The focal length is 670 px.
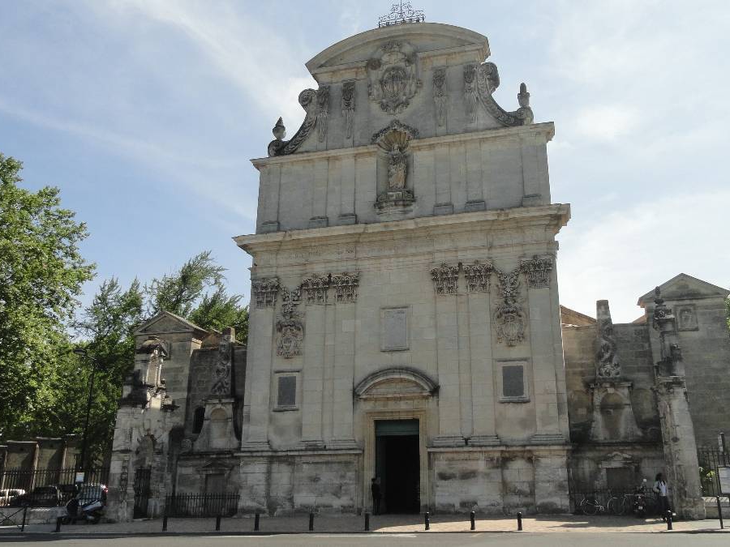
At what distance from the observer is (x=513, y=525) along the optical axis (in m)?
18.0

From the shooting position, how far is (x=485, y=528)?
17.3 metres

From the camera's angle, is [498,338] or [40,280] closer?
[498,338]

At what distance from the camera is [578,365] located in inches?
910

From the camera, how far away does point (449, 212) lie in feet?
80.5

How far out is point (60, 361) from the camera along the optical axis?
30.8m

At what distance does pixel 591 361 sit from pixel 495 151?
851 cm

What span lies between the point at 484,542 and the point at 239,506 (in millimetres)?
12008

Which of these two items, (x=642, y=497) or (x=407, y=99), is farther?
(x=407, y=99)

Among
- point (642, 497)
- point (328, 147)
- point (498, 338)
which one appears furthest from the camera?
point (328, 147)

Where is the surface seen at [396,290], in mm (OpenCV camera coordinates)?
(1157, 620, 24324)

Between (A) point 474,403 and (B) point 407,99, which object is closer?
(A) point 474,403

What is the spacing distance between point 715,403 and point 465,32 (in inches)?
664

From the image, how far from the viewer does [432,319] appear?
2361 centimetres

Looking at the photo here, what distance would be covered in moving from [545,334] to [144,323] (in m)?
16.6

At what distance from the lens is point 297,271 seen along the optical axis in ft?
84.3

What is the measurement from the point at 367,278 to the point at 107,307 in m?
26.0

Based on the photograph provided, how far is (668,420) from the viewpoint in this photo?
19.6 meters

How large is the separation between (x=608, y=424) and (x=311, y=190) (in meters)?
14.1

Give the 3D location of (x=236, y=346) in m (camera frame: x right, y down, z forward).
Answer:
(-5.16, 2.95, 27.35)

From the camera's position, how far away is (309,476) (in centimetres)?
2314

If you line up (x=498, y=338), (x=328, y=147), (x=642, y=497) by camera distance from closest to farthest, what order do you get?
(x=642, y=497), (x=498, y=338), (x=328, y=147)

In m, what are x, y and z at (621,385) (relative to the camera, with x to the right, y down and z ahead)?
(8.61, 3.75, 21.76)
